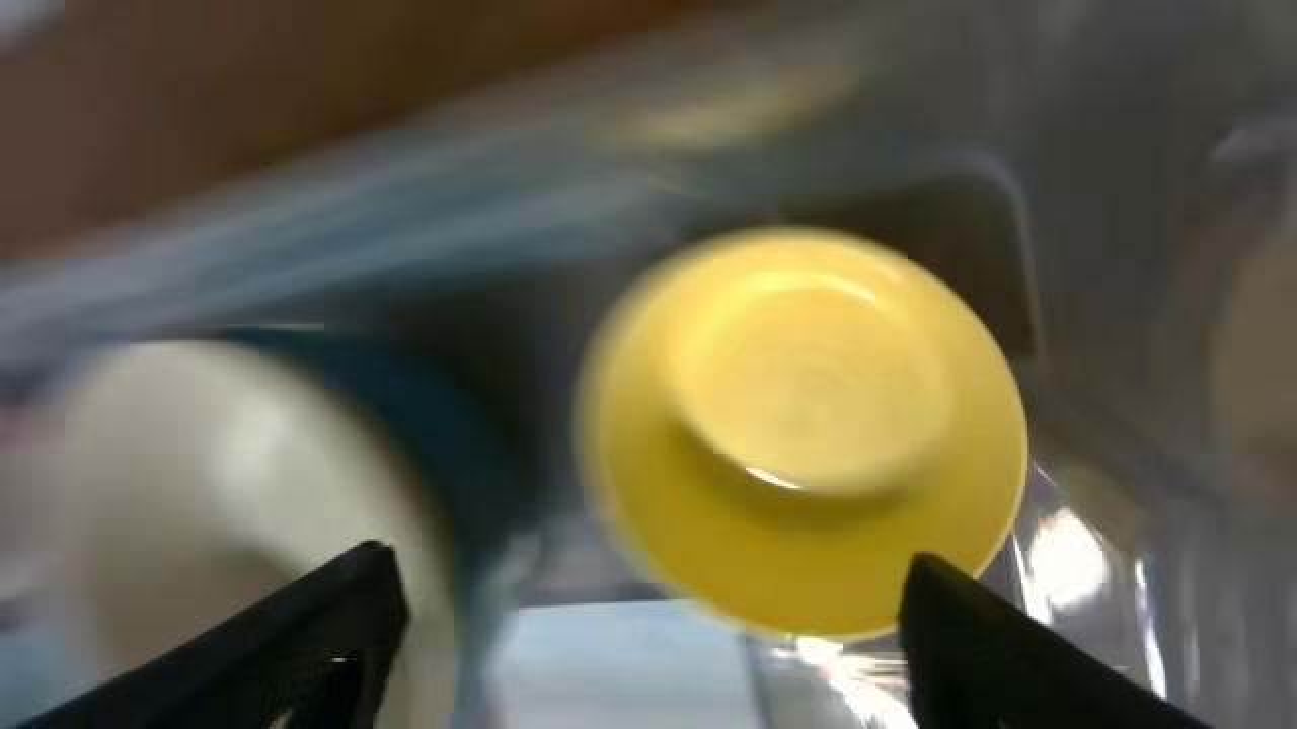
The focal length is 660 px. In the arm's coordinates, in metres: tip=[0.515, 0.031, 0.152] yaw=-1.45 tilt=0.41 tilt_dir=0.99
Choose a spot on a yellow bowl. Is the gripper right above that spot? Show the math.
Yellow bowl: at (803, 422)
Spot straight below the gripper: (779, 391)
Error right in the picture ≈ 0.009 m
Error up in the picture ≈ -0.011 m
Picture right, in the arm's axes = (cos(yaw), sin(yaw)) = (cos(-1.45), sin(-1.45)) = (0.121, -0.993)
Picture up, in the arm's axes = (-sin(yaw), cos(yaw)) = (0.993, 0.121)
Move = error right × picture right + error up × picture up = 0.009 × (0.121, -0.993) + (-0.011) × (0.993, 0.121) = (-0.010, -0.010) m
Goal = tip + move = (0.515, 0.031) + (-0.010, -0.010) = (0.505, 0.021) m
Length of the move = √((-0.010)² + (-0.010)²) = 0.014 m
Lined up (within 0.02 m)? 0.014 < 0.02, so yes
